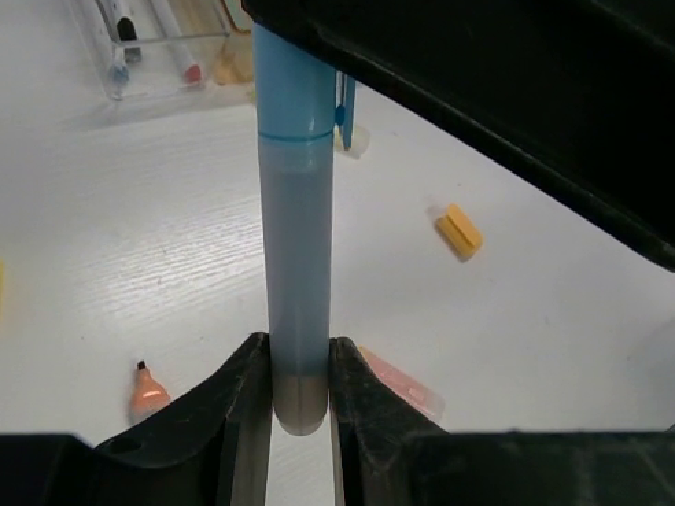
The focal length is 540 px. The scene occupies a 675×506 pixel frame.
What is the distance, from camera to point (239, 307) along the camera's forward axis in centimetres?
36.4

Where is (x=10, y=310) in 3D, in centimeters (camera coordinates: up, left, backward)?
(-3.4, 19.1, -30.4)

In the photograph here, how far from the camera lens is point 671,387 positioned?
0.519 meters

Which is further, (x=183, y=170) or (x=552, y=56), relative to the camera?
(x=183, y=170)

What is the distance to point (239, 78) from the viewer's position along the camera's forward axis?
423 mm

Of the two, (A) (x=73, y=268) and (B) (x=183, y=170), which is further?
(B) (x=183, y=170)

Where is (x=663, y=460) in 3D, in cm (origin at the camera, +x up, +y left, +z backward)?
(-1.5, -2.3, -3.7)

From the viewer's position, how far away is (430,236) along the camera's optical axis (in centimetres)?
45.7

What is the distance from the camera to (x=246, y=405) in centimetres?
9.5

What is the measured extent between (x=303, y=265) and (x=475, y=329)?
1.164 feet

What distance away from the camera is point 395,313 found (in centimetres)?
41.5

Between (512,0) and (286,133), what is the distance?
4.2 centimetres

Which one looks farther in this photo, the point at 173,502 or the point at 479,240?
the point at 479,240

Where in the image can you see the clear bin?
(154, 30)

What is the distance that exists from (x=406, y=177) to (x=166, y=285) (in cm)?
22.7

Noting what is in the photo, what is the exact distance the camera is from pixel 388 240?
43.7 cm

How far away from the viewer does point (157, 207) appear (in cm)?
36.5

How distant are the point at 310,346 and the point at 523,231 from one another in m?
0.425
